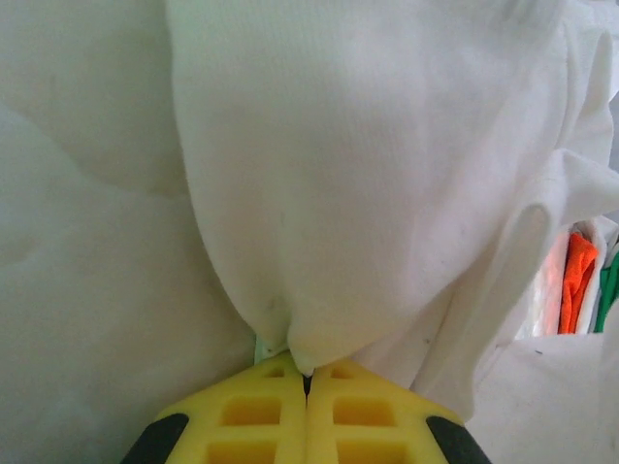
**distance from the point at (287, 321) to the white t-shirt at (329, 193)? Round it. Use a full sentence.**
Measured in 3D, the distance from the point at (287, 321) to the white t-shirt at (329, 193) is 3 centimeters.

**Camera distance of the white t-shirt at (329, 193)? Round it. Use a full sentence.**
The camera is separated from the white t-shirt at (329, 193) by 7 centimeters.

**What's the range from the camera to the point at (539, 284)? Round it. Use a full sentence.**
From where the picture was taken, the point at (539, 284) is about 32 centimeters away.

